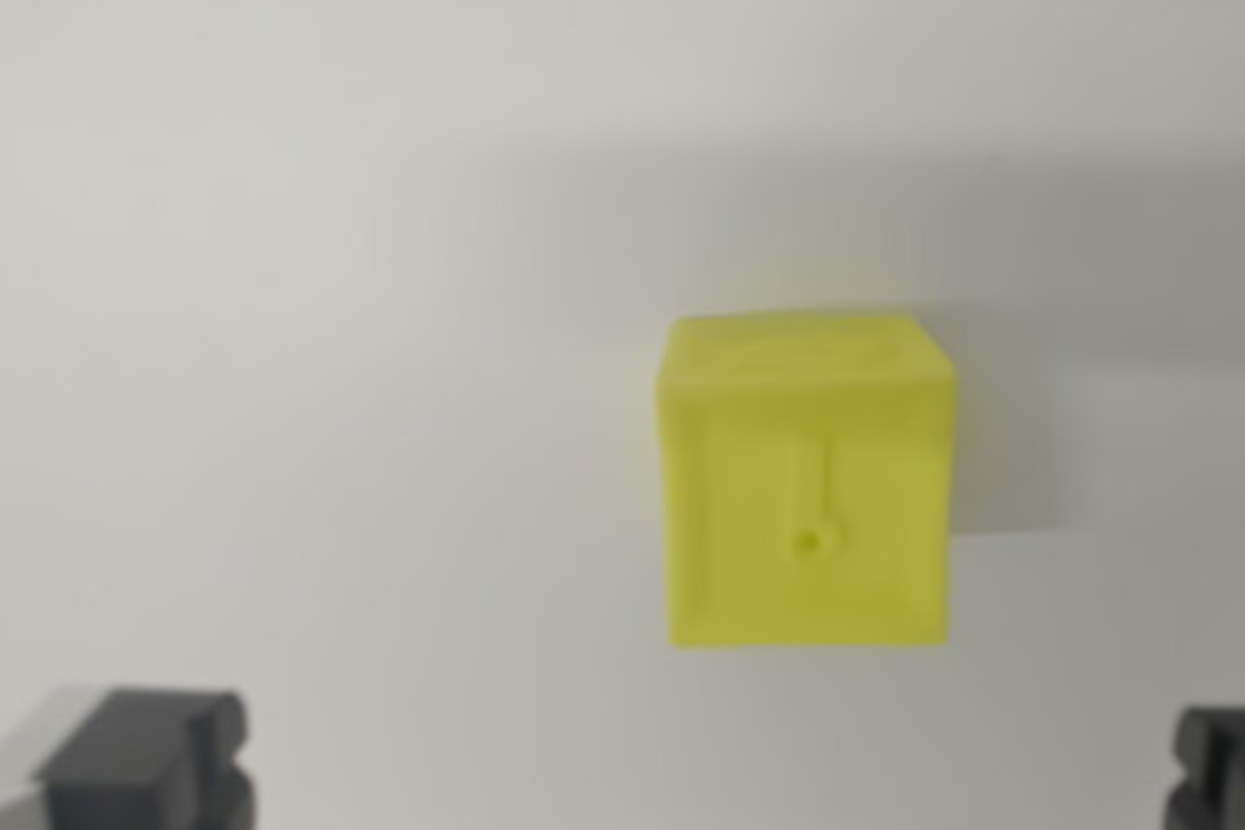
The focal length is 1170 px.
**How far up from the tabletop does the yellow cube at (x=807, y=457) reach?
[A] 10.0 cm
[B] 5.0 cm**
[B]

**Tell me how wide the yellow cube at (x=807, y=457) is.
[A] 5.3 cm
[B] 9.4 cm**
[A]

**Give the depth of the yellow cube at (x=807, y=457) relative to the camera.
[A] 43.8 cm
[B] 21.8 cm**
[B]

